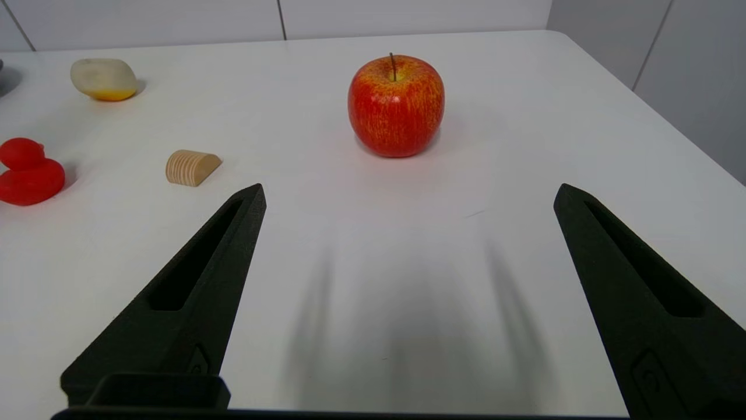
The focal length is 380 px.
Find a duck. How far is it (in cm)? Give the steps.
Position in the image: (29, 171)
Opposite edges: (32, 140), (32, 204)
Apparent size = 204 - 140 = 64 px
Real size: about 5.0 cm
Depth = focal length * real size / apparent size = 380 * 5.0 / 64 = 29.7 cm
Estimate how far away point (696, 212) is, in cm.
25.5
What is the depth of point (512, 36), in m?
0.564
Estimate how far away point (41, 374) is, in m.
0.184
